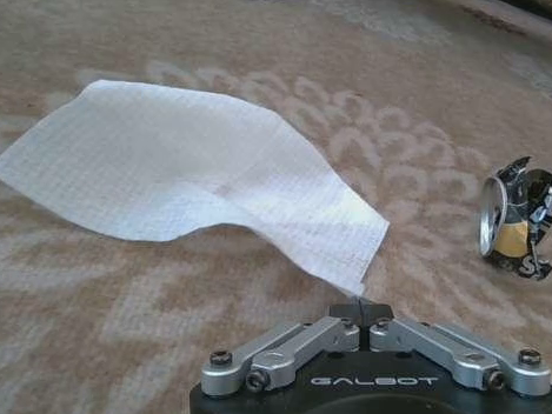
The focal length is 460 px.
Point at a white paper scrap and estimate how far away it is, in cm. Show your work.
Pixel: (201, 161)
Endpoints: (26, 131), (383, 218)
Span in pixels = √((383 - 26)² + (218 - 131)²) = 367 px
Actual span ≈ 19.2 cm
Depth = focal length · actual span / span in pixels = 460 · 19.2 / 367 = 24.1 cm
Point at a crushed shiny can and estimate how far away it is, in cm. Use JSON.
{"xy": [518, 215], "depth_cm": 27.2}
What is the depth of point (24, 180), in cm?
20.3
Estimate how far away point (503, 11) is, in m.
1.481
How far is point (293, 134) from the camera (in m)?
0.294
